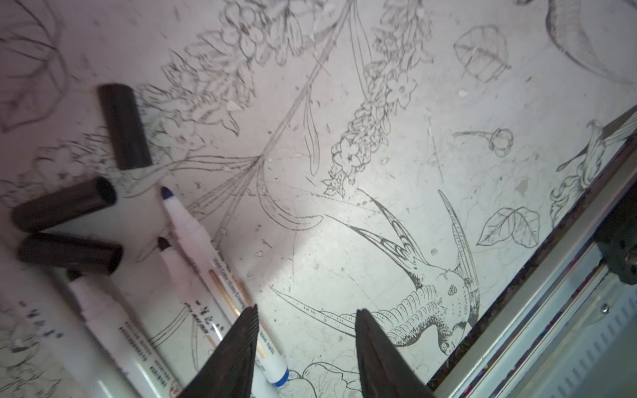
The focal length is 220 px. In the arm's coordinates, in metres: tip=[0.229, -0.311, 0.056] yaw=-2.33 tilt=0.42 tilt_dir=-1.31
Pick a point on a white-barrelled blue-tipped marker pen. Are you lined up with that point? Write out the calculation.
White-barrelled blue-tipped marker pen: pixel (193, 236)
Where the gripper would land: (286, 273)
Gap right in the image ~ -0.051 m
Gap up in the image ~ 0.026 m
Image right, in the arm's axes = (cos(yaw), sin(yaw)) = (cos(-2.33), sin(-2.33)) = (-0.688, -0.725)
Image up, in the arm's axes = (-sin(yaw), cos(yaw)) = (0.725, -0.688)
Move = gap right * image right + gap up * image up = -0.051 * (-0.688, -0.725) + 0.026 * (0.725, -0.688) = (0.054, 0.019) m
Target = tip + move = (0.229, -0.311) + (0.054, 0.019) = (0.283, -0.292) m
Length of the move = sqrt(0.054**2 + 0.019**2) = 0.057 m
Lined up (within 0.02 m)? 0.057 >= 0.02, so no
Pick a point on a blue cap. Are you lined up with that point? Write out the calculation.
Blue cap: pixel (279, 383)
Where the gripper would land: (286, 273)
Gap right in the image ~ -0.007 m
Gap up in the image ~ -0.061 m
Image right, in the arm's axes = (cos(yaw), sin(yaw)) = (cos(-2.33), sin(-2.33)) = (-0.688, -0.725)
Image up, in the arm's axes = (-sin(yaw), cos(yaw)) = (0.725, -0.688)
Move = gap right * image right + gap up * image up = -0.007 * (-0.688, -0.725) + (-0.061) * (0.725, -0.688) = (-0.039, 0.047) m
Target = tip + move = (0.229, -0.311) + (-0.039, 0.047) = (0.190, -0.264) m
Length of the move = sqrt((-0.039)**2 + 0.047**2) = 0.061 m
Lined up (within 0.02 m)? 0.061 >= 0.02, so no
